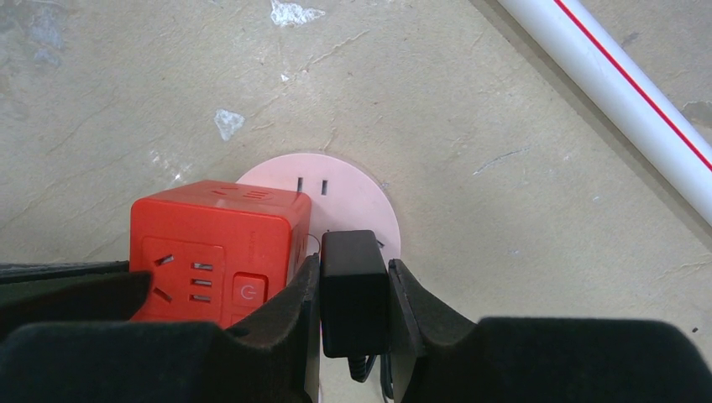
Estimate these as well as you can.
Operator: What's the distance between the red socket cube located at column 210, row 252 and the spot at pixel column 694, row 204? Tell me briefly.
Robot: The distance is about 26.1 centimetres.
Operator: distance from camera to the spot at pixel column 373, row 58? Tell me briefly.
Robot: 20.5 centimetres.
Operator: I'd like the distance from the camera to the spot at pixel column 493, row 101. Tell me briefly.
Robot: 21.0 centimetres from the camera.
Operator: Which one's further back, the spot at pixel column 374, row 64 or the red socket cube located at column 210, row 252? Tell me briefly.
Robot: I'd go with the spot at pixel column 374, row 64.
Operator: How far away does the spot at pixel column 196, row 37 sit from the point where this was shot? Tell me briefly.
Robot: Approximately 20.2 centimetres.
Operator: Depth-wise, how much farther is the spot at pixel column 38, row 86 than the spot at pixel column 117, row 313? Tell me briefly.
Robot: Roughly 8.4 centimetres.
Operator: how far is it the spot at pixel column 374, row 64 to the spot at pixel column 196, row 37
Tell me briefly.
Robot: Looks like 10.1 centimetres.
